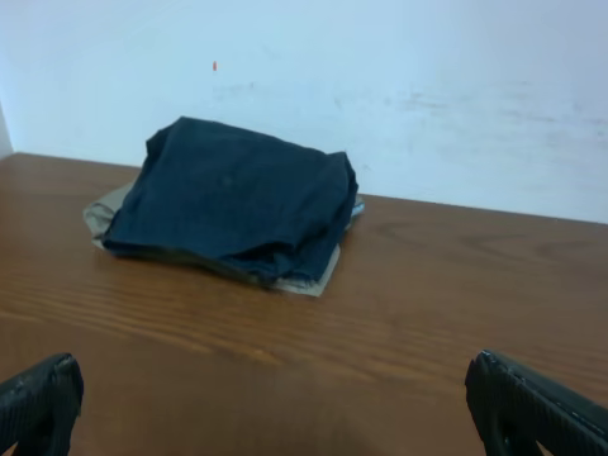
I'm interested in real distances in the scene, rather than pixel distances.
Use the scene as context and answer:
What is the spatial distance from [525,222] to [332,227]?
1.058 feet

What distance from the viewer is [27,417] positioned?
0.071 meters

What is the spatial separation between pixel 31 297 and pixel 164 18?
15.47 inches

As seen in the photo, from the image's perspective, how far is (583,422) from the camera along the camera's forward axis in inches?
2.58

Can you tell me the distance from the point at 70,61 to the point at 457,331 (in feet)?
2.046

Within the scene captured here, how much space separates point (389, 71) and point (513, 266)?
29.0 cm

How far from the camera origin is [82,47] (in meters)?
0.567

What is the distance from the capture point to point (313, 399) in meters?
0.313

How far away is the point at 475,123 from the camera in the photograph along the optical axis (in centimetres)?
57.1

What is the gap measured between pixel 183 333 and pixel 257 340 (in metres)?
0.066

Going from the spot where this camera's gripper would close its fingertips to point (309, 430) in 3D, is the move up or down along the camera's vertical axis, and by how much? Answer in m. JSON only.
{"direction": "down", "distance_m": 0.109}

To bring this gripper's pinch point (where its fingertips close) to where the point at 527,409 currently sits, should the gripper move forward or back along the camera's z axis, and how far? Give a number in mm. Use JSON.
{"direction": "back", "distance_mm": 17}

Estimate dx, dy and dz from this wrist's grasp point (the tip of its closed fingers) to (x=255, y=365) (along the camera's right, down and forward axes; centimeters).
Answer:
(-3.3, 7.9, 24.0)

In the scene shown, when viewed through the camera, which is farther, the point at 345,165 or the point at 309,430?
the point at 345,165

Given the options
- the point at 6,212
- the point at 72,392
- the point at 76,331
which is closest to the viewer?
the point at 72,392

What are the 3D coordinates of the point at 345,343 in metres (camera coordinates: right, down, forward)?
(0.036, 0.102, 0.366)

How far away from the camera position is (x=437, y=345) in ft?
1.238

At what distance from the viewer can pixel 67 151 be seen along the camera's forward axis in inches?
25.79

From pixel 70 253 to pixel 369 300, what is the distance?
12.91 inches

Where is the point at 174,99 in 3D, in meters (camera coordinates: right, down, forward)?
(-0.192, -0.189, 0.593)

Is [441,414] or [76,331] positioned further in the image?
[76,331]

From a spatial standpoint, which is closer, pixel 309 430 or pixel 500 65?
pixel 309 430

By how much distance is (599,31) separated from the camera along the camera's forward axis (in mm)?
507

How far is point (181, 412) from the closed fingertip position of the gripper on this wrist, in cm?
23.4

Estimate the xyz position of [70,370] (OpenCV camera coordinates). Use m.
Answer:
(-0.052, 0.032, 0.087)

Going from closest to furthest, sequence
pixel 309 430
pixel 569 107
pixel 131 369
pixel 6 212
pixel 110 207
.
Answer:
1. pixel 309 430
2. pixel 131 369
3. pixel 110 207
4. pixel 6 212
5. pixel 569 107

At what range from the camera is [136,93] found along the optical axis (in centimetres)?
59.4
